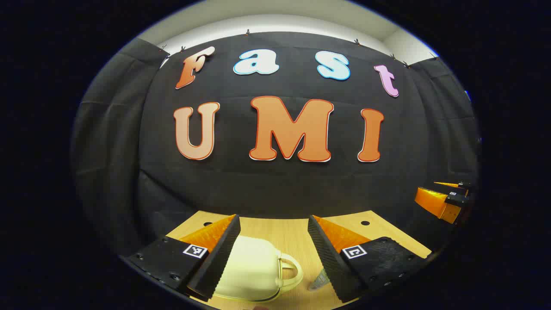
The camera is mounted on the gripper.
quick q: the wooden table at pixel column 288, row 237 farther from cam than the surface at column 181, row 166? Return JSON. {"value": false}
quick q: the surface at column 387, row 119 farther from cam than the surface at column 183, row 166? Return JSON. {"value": false}
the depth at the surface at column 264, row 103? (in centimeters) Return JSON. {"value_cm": 55.5}
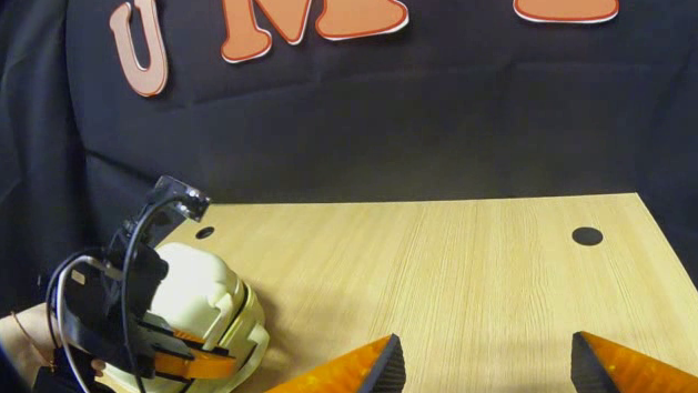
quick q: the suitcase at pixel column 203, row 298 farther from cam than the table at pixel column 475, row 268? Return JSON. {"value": false}
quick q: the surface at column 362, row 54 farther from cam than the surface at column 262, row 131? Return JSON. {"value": false}
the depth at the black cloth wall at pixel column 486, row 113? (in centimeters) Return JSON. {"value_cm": 55.3}
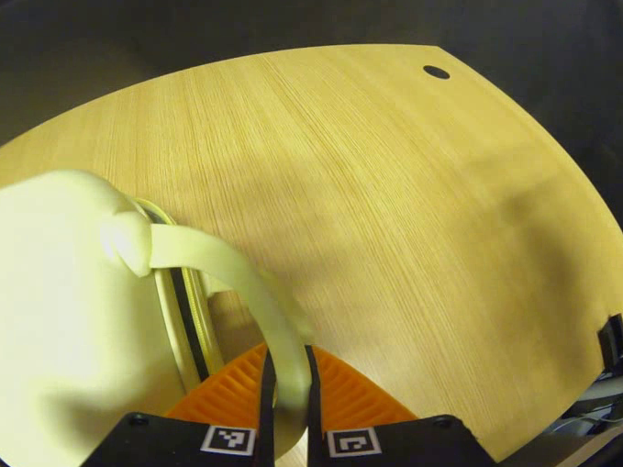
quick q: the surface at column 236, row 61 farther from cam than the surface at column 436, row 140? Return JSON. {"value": true}
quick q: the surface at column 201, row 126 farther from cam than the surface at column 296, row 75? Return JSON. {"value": false}
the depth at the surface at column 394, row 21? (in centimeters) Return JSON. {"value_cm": 38.9}
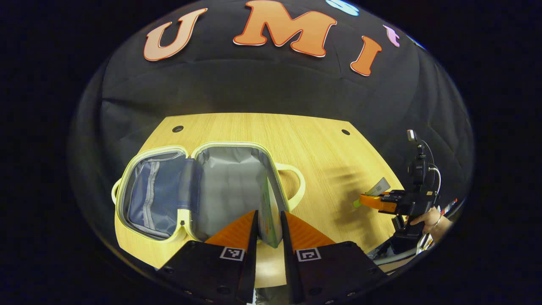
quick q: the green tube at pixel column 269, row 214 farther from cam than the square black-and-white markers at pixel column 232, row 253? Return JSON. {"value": true}
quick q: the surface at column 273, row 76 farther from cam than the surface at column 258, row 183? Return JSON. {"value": true}
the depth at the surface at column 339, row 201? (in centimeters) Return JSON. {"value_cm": 35.9}
